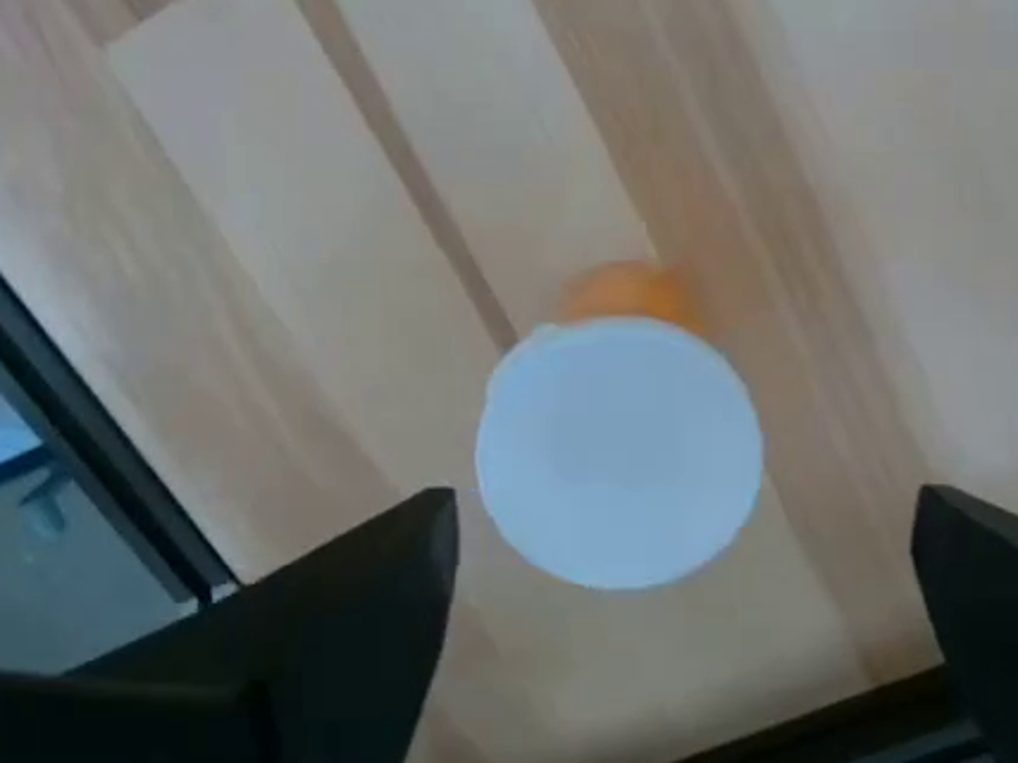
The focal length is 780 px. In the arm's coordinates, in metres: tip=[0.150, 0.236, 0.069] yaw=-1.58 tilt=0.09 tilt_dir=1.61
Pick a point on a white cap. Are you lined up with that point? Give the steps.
White cap: at (621, 458)
Going straight down, the gripper lands at: (693, 488)
Error right in the picture ≈ -0.011 m
Error up in the picture ≈ 0.005 m
Picture right, in the arm's axes = (cos(yaw), sin(yaw)) = (cos(-1.58), sin(-1.58)) = (-0.009, -1.000)
Picture up, in the arm's axes = (-sin(yaw), cos(yaw)) = (1.000, -0.009)
Move = error right × picture right + error up × picture up = -0.011 × (-0.009, -1.000) + 0.005 × (1.000, -0.009) = (0.005, 0.011) m
Target = tip + move = (0.150, 0.236) + (0.005, 0.011) = (0.155, 0.247) m
Length of the move = √(0.005² + 0.011²) = 0.012 m
Lined up (within 0.02 m)? 0.012 < 0.02, so yes
